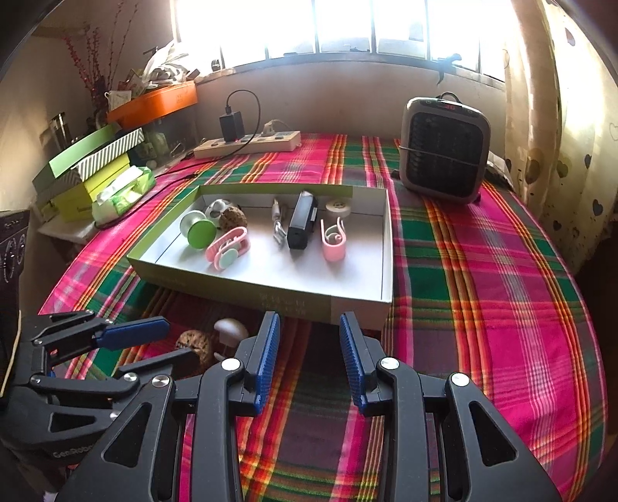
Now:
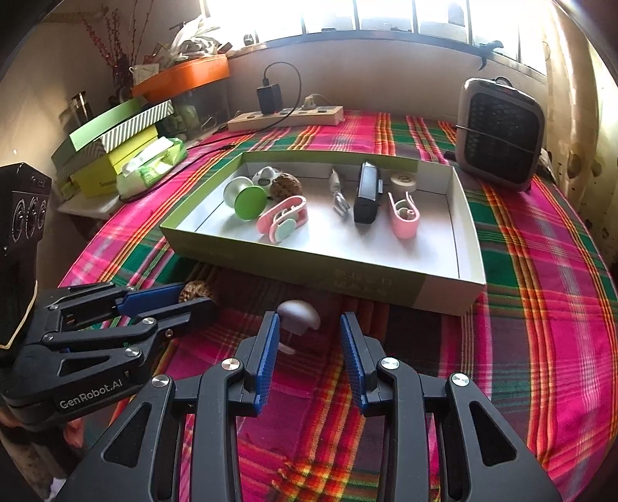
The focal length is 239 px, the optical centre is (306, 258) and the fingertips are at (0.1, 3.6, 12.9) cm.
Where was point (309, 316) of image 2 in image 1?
[239, 332]
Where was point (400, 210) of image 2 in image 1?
[330, 235]
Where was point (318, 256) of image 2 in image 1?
[247, 284]
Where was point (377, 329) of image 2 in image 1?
[299, 345]
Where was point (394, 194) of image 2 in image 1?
[327, 221]
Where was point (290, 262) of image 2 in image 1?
[229, 288]
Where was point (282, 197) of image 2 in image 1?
[228, 228]
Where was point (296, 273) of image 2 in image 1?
[234, 297]
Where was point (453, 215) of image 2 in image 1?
[384, 235]
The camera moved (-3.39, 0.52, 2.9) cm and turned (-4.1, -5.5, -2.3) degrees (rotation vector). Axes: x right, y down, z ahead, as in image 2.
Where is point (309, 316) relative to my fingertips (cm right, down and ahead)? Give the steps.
Match in image 1: (239, 332)
Lens distortion: too large to triangulate
Depth by eye ≈ 12.6 cm
Right of the camera = (x - centre x) × depth / focal length = (309 - 306) × 12.6 / 239 = 0.2 cm
Down from the camera = (y - centre y) × depth / focal length = (316 - 258) × 12.6 / 239 = 3.1 cm
Offset = (right, down, depth) - fingertips = (0.2, 3.1, 12.6) - (0.1, 3.6, 12.9) = (0.1, -0.5, -0.3) cm
Between the fingers? yes
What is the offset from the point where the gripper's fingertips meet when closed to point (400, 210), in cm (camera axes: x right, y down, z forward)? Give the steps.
Match in image 1: (330, 235)
Lens distortion: too large to triangulate
Depth by eye ≈ 18.5 cm
Right of the camera ≈ 7.8 cm
Down from the camera ≈ -4.0 cm
Offset = (right, down, depth) - fingertips = (7.8, -4.0, 18.5) - (0.1, 3.6, 12.9) = (7.7, -7.6, 5.6) cm
Between the fingers? no
